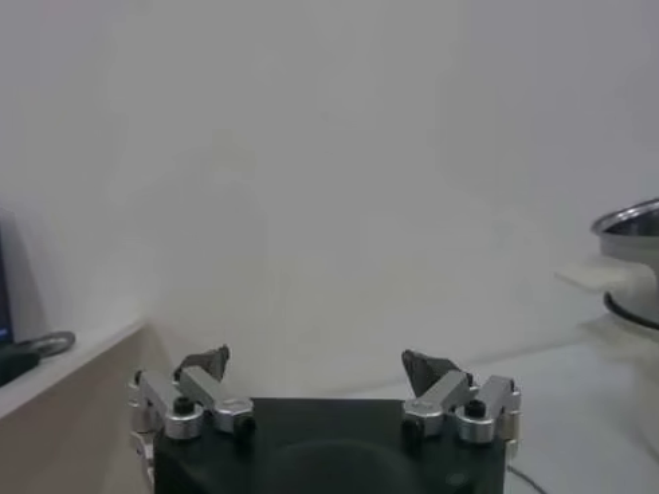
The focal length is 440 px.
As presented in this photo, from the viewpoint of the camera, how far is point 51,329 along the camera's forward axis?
749 mm

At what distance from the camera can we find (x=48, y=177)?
717 mm

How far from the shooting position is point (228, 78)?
0.684 meters

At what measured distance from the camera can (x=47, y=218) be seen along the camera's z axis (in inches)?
28.58

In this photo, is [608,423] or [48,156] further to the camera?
[48,156]

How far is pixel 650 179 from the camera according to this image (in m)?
0.677

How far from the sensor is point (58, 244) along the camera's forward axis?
731 mm

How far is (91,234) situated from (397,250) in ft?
1.684

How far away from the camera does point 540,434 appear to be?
505 mm

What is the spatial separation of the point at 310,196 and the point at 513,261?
0.330m

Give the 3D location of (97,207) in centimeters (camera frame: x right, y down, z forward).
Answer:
(-39.3, -6.7, 71.9)

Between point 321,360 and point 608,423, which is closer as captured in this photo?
point 608,423

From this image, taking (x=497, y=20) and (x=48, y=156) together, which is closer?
(x=497, y=20)

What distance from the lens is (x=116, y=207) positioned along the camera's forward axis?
2.354 feet

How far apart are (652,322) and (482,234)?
0.346 m

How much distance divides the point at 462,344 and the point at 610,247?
366 millimetres

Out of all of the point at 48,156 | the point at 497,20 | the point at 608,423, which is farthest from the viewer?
the point at 48,156

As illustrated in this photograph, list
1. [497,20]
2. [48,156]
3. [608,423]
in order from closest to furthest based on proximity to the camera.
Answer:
[608,423]
[497,20]
[48,156]

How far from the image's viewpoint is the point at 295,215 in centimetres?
70.5

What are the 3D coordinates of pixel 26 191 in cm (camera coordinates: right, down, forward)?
(-52.3, -9.6, 72.2)

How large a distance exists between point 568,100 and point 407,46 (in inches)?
9.79

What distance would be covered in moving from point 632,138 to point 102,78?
2.689ft

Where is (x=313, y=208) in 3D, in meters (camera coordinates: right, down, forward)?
(-0.027, -0.061, 0.703)
